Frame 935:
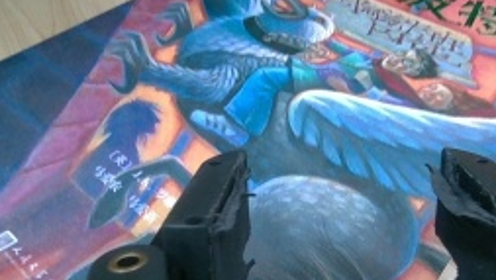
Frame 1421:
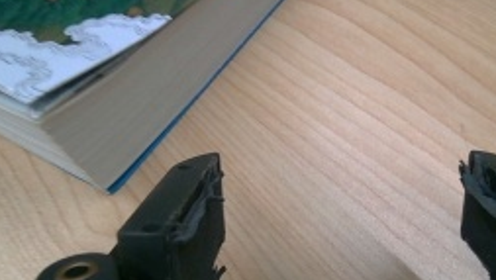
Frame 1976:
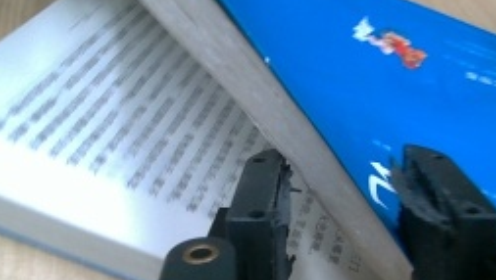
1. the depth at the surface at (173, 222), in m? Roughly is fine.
0.12
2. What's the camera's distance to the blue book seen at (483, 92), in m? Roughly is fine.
0.18
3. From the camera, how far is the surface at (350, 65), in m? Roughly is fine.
0.17
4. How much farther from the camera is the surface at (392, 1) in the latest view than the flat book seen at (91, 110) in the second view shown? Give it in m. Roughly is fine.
0.09
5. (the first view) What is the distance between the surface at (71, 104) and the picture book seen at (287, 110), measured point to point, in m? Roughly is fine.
0.07
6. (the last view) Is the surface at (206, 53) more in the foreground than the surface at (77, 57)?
Yes
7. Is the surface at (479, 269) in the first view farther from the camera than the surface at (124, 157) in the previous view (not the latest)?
No
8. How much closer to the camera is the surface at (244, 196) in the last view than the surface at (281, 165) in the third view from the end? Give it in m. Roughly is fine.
0.06
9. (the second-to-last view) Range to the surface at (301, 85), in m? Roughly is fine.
0.16
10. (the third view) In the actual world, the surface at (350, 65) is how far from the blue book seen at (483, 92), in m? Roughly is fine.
0.06
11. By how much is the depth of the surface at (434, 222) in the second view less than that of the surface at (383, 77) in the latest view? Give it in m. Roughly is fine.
0.05
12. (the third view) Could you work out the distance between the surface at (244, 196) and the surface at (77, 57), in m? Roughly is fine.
0.11
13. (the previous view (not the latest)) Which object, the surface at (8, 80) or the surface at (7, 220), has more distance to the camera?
surface at (7, 220)
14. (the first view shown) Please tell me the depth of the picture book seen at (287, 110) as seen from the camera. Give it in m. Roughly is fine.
0.15
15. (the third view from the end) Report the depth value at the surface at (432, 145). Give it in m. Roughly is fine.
0.14
